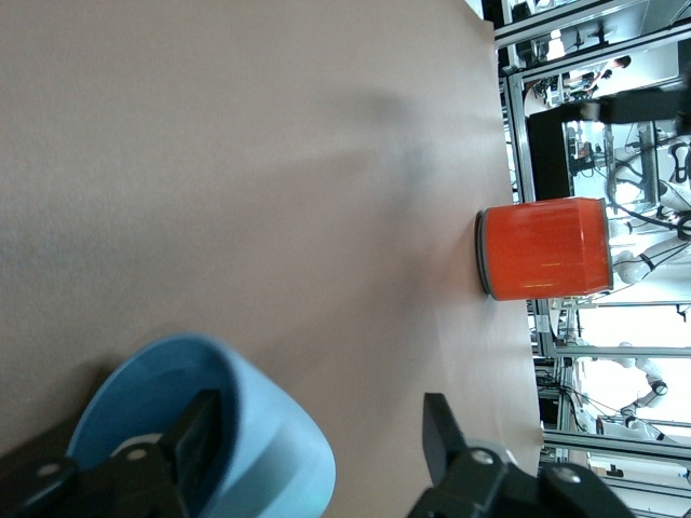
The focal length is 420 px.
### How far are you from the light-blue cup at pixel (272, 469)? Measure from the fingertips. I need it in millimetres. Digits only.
33

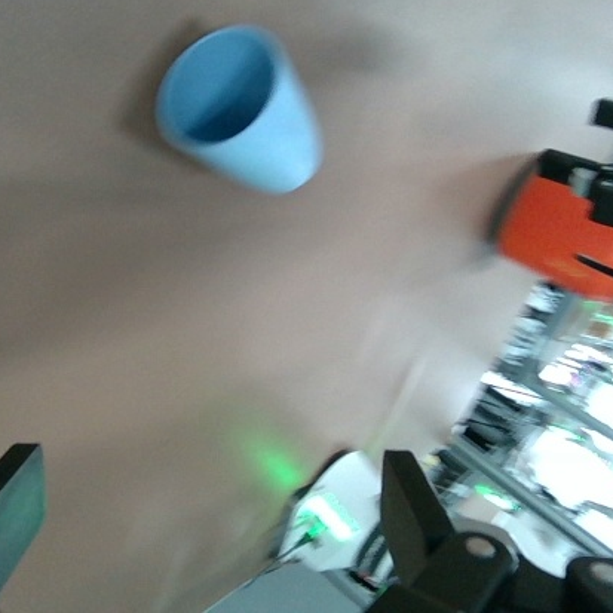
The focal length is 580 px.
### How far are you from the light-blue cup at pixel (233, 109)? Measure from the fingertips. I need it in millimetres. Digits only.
285

